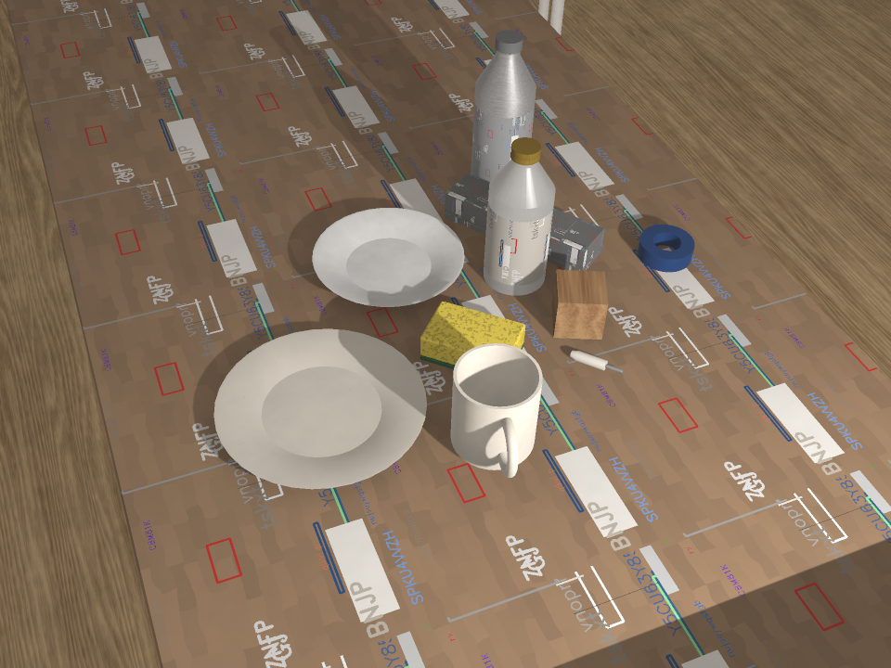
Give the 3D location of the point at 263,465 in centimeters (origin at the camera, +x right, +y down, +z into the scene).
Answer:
(-16.7, 12.0, 94.9)

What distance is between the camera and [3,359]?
201.9 centimetres

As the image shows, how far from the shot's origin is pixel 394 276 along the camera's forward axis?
114.9 cm

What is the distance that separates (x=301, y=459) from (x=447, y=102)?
0.63 meters

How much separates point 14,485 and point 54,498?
8.0cm

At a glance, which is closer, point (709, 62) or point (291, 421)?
point (291, 421)

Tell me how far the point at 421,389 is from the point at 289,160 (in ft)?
1.42

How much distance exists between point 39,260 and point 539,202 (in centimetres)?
151.9

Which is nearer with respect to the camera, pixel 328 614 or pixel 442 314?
pixel 328 614

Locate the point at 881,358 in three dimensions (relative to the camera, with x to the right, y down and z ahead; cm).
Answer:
(87.2, 4.9, 207.8)

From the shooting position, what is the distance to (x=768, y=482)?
3.163ft

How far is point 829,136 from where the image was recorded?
2.63 metres

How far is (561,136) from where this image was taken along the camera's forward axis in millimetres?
1354

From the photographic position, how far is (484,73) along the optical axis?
1160mm

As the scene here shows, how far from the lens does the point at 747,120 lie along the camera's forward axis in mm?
2674

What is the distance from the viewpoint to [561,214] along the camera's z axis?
3.869ft

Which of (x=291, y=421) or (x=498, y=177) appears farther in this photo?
(x=498, y=177)

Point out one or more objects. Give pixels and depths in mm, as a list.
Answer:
- mug [495,425]: 921 mm
- bottle [519,222]: 1064 mm
